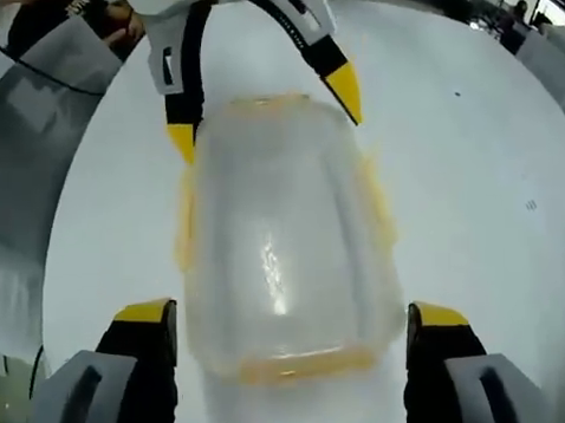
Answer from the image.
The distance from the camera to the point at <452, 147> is 24.6 centimeters.
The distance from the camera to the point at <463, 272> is 18.0 centimeters.
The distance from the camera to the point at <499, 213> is 20.5 centimeters.
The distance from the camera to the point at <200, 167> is 15.9 centimeters.
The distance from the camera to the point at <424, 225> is 20.3 centimeters.
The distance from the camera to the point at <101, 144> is 26.0 centimeters.
